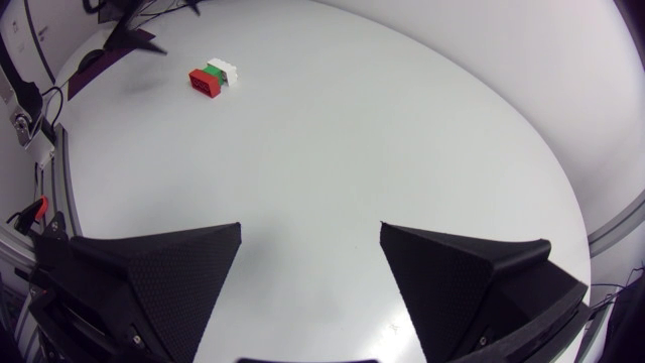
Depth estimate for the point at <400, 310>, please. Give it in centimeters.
19.4 cm

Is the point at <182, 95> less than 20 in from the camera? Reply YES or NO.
YES

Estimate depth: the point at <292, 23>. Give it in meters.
0.531 m

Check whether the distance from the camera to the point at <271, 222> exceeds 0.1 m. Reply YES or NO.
YES

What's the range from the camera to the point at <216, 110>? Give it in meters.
0.325 m

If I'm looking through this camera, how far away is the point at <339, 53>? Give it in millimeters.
446 mm

